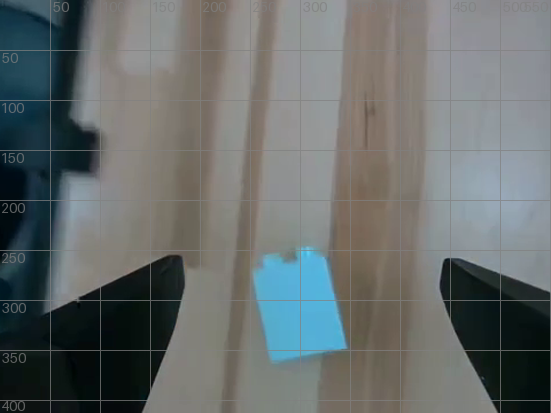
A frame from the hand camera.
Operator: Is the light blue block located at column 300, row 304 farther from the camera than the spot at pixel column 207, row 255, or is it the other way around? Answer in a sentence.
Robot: Of the pair the light blue block located at column 300, row 304 and the spot at pixel column 207, row 255, the one farther out is the spot at pixel column 207, row 255.
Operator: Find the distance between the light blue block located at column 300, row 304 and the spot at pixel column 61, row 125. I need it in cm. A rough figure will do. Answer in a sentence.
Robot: Measured point to point, the light blue block located at column 300, row 304 and the spot at pixel column 61, row 125 are 16 cm apart.
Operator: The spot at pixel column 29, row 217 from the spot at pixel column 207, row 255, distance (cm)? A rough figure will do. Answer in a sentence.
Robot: From the spot at pixel column 29, row 217 to the spot at pixel column 207, row 255 it is 11 cm.
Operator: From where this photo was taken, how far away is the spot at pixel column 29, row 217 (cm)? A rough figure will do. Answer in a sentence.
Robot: In this image, the depth of the spot at pixel column 29, row 217 is roughly 21 cm.
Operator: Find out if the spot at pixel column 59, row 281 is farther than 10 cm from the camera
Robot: Yes
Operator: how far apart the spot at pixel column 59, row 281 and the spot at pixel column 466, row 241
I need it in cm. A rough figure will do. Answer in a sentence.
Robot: The spot at pixel column 466, row 241 lies at a distance from the spot at pixel column 59, row 281 of about 20 cm.
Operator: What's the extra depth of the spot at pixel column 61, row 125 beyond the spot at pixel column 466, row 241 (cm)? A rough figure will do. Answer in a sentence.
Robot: The additional distance from the camera to the spot at pixel column 61, row 125, beyond the spot at pixel column 466, row 241, is 4 cm.
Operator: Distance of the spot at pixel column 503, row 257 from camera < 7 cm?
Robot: No
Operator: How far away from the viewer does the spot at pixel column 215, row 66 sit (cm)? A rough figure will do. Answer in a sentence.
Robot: The distance from the camera to the spot at pixel column 215, row 66 is 19 cm.
